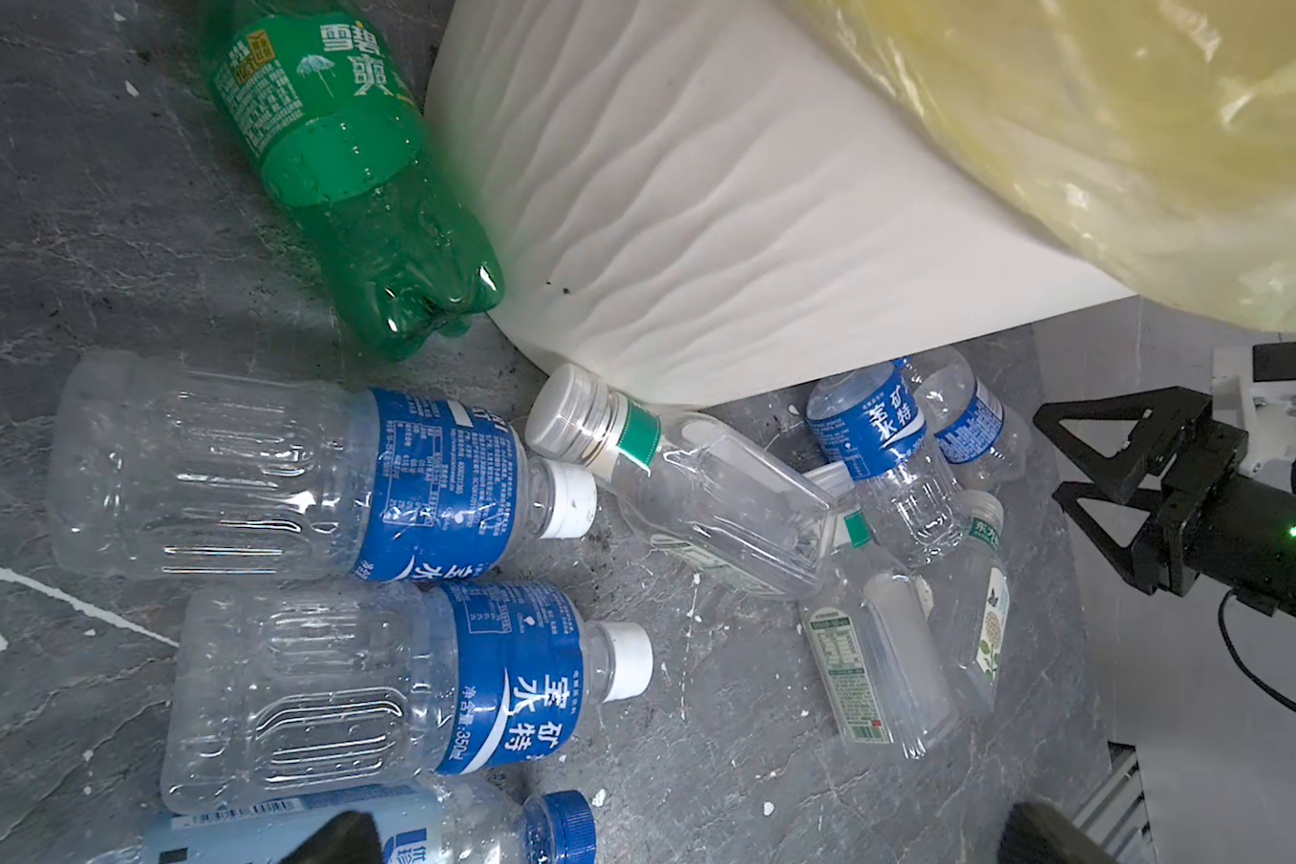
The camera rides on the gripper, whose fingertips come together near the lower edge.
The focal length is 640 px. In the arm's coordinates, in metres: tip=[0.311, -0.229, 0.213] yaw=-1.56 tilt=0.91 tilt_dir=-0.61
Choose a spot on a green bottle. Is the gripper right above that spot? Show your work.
Green bottle: at (333, 140)
Where the gripper would land: (418, 743)
Offset right in the picture ≈ -0.045 m
Offset up in the picture ≈ 0.181 m
Picture right, in the arm's axes = (cos(yaw), sin(yaw)) = (cos(-1.56), sin(-1.56)) = (0.011, -1.000)
Picture up, in the arm's axes = (-sin(yaw), cos(yaw)) = (1.000, 0.011)
Move = offset right * picture right + offset up * picture up = -0.045 * (0.011, -1.000) + 0.181 * (1.000, 0.011) = (0.181, 0.047) m
Goal = tip + move = (0.311, -0.229) + (0.181, 0.047) = (0.492, -0.182) m
Distance to move = sqrt(0.181^2 + 0.047^2) = 0.187 m
Lined up (within 0.02 m)? 0.187 >= 0.02, so no
